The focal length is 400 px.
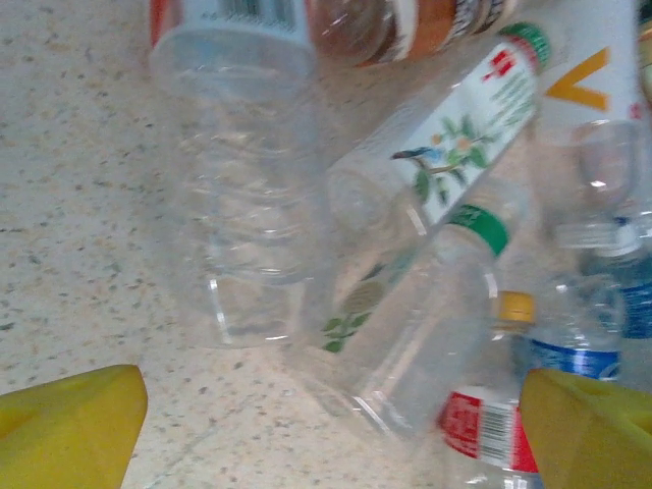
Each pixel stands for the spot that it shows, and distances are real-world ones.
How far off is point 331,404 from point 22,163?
0.176m

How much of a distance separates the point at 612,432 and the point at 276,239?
111mm

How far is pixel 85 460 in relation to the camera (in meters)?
0.073

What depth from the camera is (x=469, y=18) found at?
0.692 feet

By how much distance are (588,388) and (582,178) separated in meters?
0.255

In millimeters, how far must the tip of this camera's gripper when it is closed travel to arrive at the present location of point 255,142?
90

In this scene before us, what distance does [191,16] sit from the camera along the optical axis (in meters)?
0.129

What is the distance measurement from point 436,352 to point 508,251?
0.503 feet

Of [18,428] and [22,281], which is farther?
[22,281]

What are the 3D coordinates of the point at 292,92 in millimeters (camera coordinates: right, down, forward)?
(-12, -56, 147)

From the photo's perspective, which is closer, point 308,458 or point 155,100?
point 155,100

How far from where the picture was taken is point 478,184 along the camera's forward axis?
0.196 meters

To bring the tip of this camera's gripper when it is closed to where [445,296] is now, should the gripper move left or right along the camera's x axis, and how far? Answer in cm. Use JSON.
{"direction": "right", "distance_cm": 5.5}

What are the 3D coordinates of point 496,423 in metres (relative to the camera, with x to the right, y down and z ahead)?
(0.090, 0.095, 0.208)

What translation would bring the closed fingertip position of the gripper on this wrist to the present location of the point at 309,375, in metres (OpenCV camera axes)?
(-0.009, 0.026, 0.088)

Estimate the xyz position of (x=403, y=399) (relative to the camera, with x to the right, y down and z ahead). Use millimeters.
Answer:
(33, 65, 165)

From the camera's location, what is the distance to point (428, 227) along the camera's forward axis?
0.572ft

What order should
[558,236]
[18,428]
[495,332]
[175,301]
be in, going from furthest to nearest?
[558,236]
[495,332]
[175,301]
[18,428]

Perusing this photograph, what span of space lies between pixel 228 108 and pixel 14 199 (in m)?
0.090

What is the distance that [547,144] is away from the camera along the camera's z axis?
0.295 m

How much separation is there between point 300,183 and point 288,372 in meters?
0.100

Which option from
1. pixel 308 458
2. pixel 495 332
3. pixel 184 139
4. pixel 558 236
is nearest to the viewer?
pixel 184 139

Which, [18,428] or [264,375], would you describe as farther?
[264,375]

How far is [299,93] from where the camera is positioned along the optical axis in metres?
0.149

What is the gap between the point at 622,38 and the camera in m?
0.266

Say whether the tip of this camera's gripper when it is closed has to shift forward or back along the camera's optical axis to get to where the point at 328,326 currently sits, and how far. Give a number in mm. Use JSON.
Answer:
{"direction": "forward", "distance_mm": 88}

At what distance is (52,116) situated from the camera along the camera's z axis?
15.5cm
